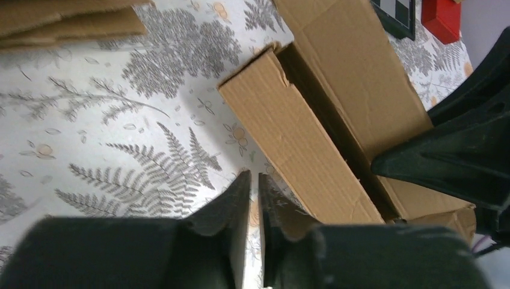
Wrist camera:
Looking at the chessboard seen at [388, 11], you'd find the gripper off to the left in this shot.
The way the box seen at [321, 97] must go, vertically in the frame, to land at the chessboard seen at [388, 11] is up.
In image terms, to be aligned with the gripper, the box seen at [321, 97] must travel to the left.
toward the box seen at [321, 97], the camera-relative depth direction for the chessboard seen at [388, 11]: closer
